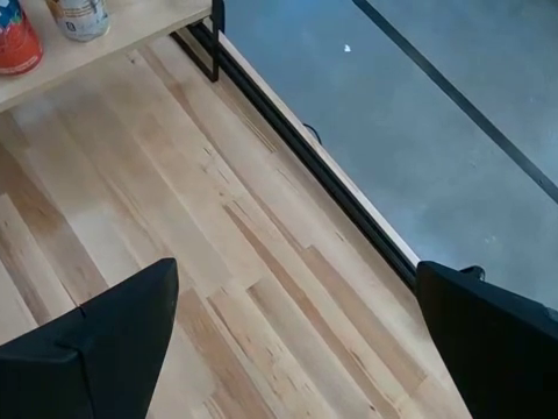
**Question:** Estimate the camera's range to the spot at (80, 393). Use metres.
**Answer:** From the lens, the spot at (80, 393) is about 0.058 metres away.

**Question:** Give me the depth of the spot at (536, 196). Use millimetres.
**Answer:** The spot at (536, 196) sits 1706 millimetres from the camera.

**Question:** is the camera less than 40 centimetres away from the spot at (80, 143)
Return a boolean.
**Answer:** False

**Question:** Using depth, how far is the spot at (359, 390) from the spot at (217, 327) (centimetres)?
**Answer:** The spot at (217, 327) lies at a distance from the spot at (359, 390) of about 19.4 centimetres.

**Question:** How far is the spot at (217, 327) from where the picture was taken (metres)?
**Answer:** The range from the camera to the spot at (217, 327) is 0.470 metres.

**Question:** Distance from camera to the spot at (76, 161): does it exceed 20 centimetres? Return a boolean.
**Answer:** True

